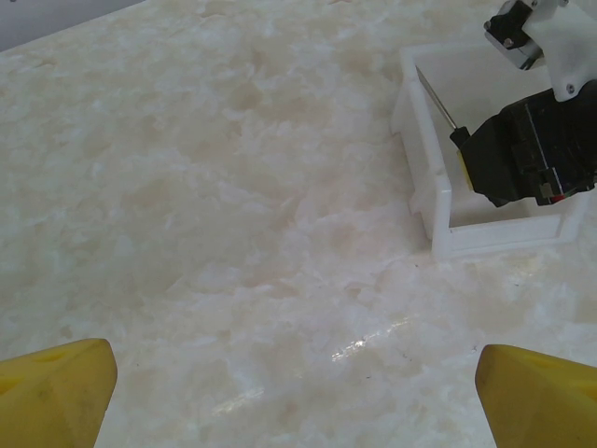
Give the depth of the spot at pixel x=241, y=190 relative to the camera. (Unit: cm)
37.1 cm
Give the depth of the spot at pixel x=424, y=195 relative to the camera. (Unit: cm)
30.9 cm
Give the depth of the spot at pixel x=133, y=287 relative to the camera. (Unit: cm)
34.4 cm
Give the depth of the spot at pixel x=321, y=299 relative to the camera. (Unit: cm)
33.1 cm
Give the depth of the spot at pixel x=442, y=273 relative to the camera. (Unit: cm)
33.2 cm
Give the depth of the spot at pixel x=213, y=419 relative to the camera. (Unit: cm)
30.3 cm
